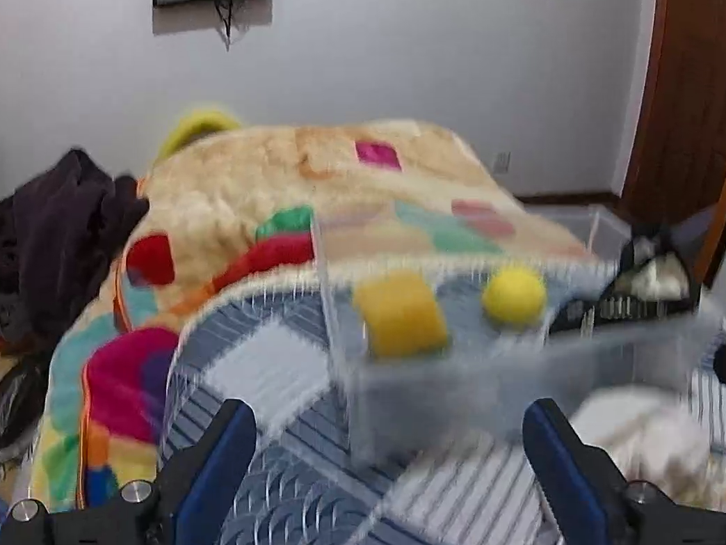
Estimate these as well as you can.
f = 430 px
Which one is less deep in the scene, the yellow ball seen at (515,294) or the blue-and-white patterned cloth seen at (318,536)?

the blue-and-white patterned cloth

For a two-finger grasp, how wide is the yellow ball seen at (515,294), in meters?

0.047 m

